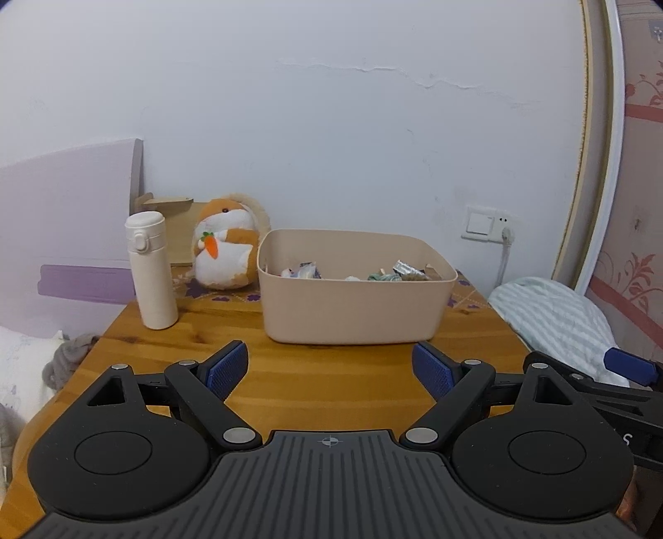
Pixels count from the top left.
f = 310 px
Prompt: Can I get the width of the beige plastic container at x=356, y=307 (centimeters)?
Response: About 27.3 centimeters.

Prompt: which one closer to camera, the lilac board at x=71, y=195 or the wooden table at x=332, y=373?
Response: The wooden table.

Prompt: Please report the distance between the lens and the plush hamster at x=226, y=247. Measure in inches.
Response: About 20.5 inches.

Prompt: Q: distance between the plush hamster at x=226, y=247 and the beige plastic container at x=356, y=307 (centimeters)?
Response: About 25.9 centimeters.

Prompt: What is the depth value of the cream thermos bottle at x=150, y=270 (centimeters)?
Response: About 39.5 centimeters.

